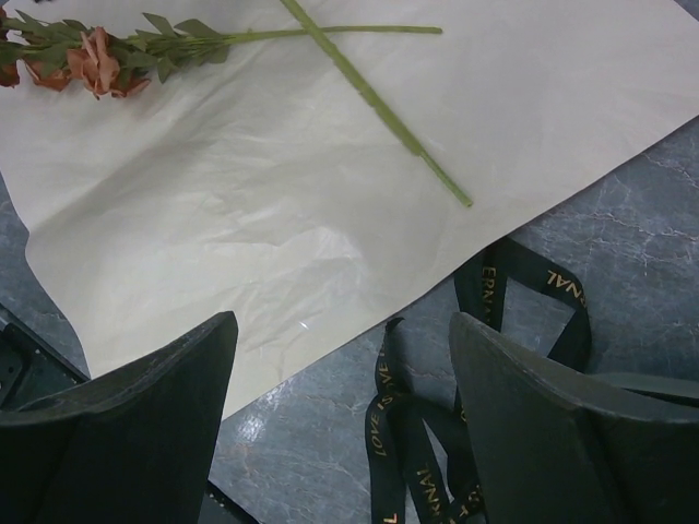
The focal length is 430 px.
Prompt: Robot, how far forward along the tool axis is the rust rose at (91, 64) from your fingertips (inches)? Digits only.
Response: 11.2

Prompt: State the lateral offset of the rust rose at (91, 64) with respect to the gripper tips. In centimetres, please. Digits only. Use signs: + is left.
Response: 21.6

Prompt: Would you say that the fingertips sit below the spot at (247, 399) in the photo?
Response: no

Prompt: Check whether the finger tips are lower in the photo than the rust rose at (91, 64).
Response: yes

